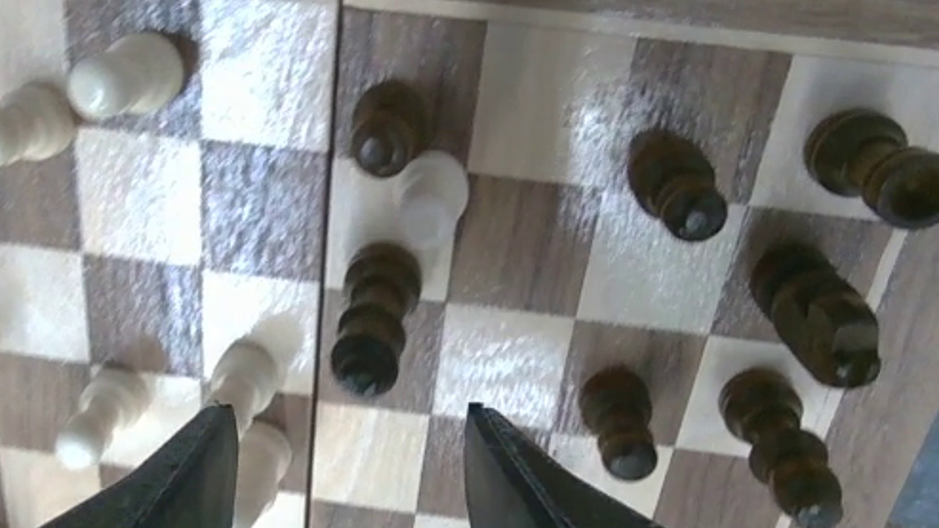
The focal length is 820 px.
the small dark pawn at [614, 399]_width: 1.3 cm
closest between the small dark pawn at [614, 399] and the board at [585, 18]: the board
